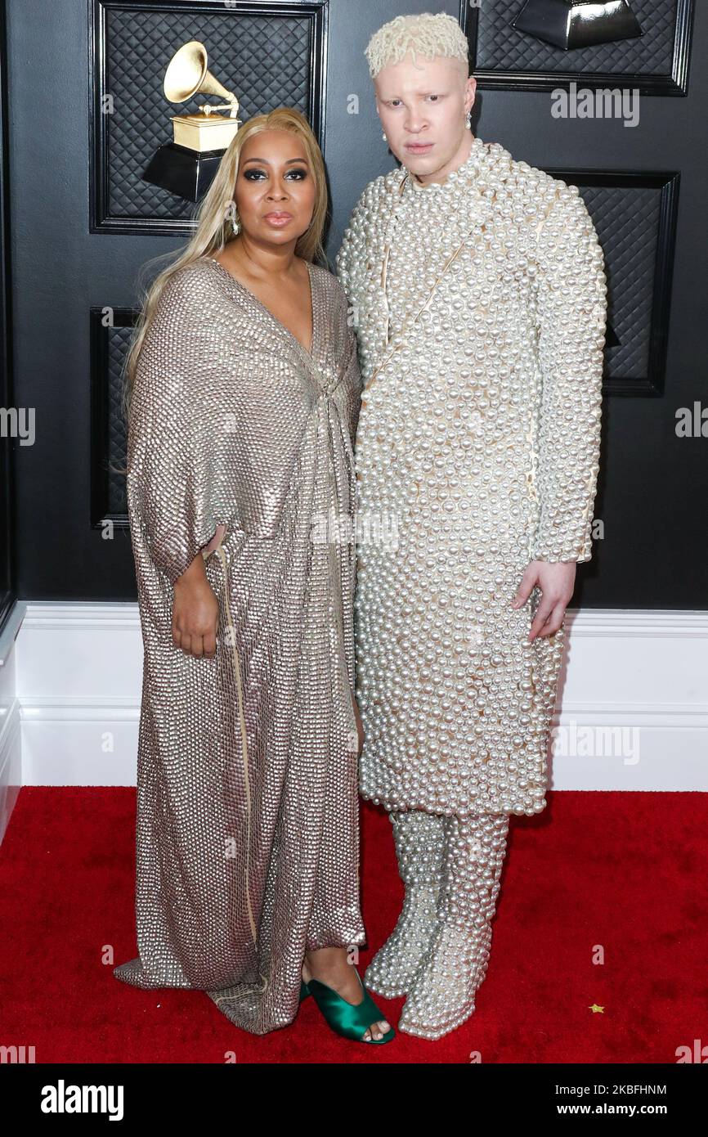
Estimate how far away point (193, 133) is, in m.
2.834
